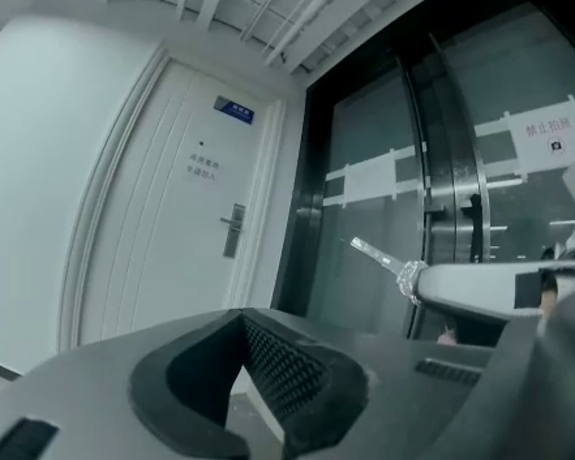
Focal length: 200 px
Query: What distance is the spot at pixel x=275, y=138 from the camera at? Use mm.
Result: 1320
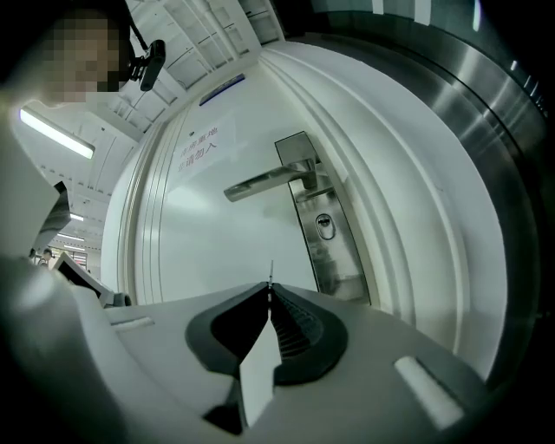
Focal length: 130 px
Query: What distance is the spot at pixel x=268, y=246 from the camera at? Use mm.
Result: 218
